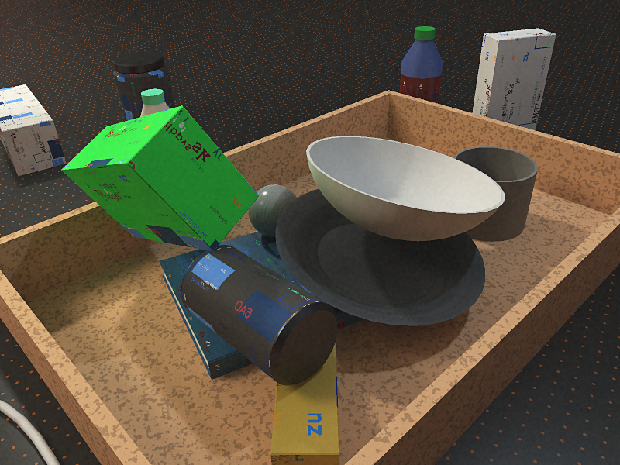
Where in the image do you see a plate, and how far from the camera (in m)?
(377, 266), 0.508 m

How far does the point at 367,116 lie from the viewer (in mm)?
795

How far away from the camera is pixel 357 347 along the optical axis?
46.8 cm

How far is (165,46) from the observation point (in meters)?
1.400

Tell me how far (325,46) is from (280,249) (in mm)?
1006

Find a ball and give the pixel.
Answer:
(270, 208)

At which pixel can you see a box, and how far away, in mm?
(513,75), 715 mm

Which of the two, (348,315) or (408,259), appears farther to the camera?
(408,259)

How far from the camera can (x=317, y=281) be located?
46.6cm

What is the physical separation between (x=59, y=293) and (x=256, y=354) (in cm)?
28.1

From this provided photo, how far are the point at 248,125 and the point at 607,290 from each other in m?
0.612

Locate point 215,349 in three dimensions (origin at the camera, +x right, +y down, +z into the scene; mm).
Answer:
(-78, 98, 442)

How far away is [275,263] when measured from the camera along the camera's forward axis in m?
0.541

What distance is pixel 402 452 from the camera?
1.050 feet

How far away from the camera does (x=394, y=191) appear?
1.898ft

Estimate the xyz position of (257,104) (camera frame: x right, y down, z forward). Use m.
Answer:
(-0.099, -0.243, 1.006)

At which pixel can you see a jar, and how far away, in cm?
(139, 79), 85.1 cm

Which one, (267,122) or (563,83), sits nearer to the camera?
(267,122)

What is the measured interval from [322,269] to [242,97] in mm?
642

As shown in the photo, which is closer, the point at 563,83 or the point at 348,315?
the point at 348,315

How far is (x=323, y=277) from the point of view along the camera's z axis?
1.578 ft
